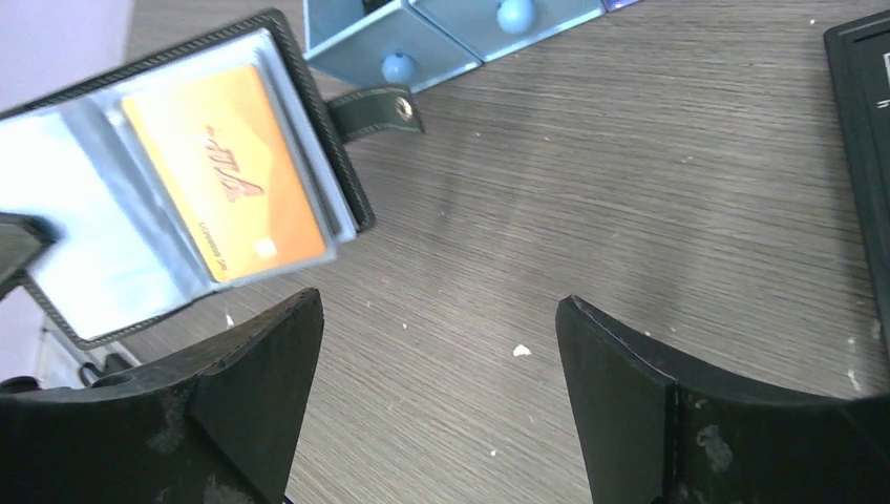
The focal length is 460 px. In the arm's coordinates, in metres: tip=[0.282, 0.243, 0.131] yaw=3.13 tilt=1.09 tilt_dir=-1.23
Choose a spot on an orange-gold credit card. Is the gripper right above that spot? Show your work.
Orange-gold credit card: at (205, 123)
Spot straight below the gripper: (559, 304)
Error right in the image ≈ -0.090 m
Error up in the image ≈ 0.070 m
Image right, in the arm's axes = (cos(yaw), sin(yaw)) = (cos(3.13), sin(3.13)) = (-1.000, 0.012)
Image up, in the arm's axes = (-sin(yaw), cos(yaw)) = (-0.012, -1.000)
Move = error right × image right + error up × image up = -0.090 × (-1.000, 0.012) + 0.070 × (-0.012, -1.000) = (0.089, -0.071) m
New position = tip + move = (0.282, 0.243) + (0.089, -0.071) = (0.371, 0.172) m
Distance to move = √(0.089² + (-0.071)²) = 0.114 m
Lined up (within 0.02 m)? 0.114 ≥ 0.02, so no
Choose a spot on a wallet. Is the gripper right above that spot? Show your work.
Wallet: at (181, 191)
Spot straight below the gripper: (559, 304)
Error right in the image ≈ -0.110 m
Error up in the image ≈ 0.046 m
Image right, in the arm's axes = (cos(yaw), sin(yaw)) = (cos(3.13), sin(3.13)) = (-1.000, 0.012)
Image up, in the arm's axes = (-sin(yaw), cos(yaw)) = (-0.012, -1.000)
Move = error right × image right + error up × image up = -0.110 × (-1.000, 0.012) + 0.046 × (-0.012, -1.000) = (0.109, -0.047) m
New position = tip + move = (0.282, 0.243) + (0.109, -0.047) = (0.391, 0.196) m
Distance to move = √(0.109² + (-0.047)²) = 0.119 m
Lined up (within 0.02 m)? 0.119 ≥ 0.02, so no
